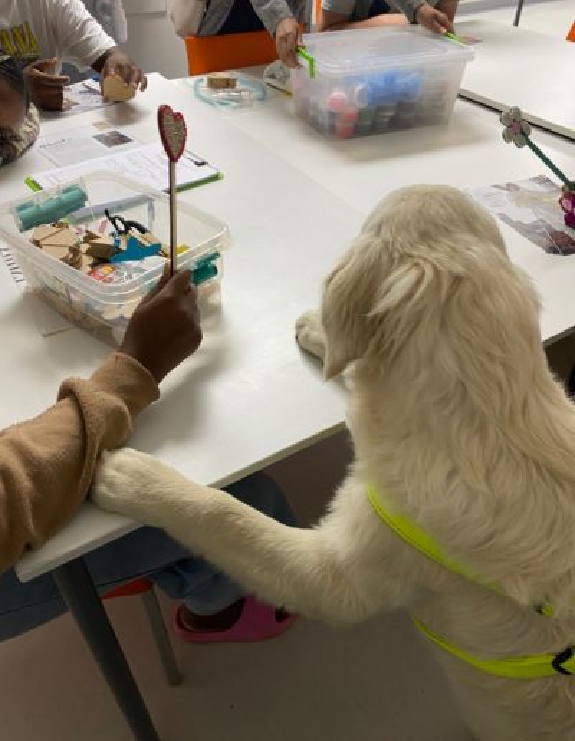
Find the true width of the blue craft piece at (51, 207). Give it in meters.
=> 0.03 m.
Tell me how far it is between the plastic bin lid at (381, 49) and the blue craft piece at (51, 207). Give it in meters.
=> 0.78 m.
What depth would a depth sensor at the camera report for the blue craft piece at (51, 207)? Give it in meters.
=> 1.15 m.
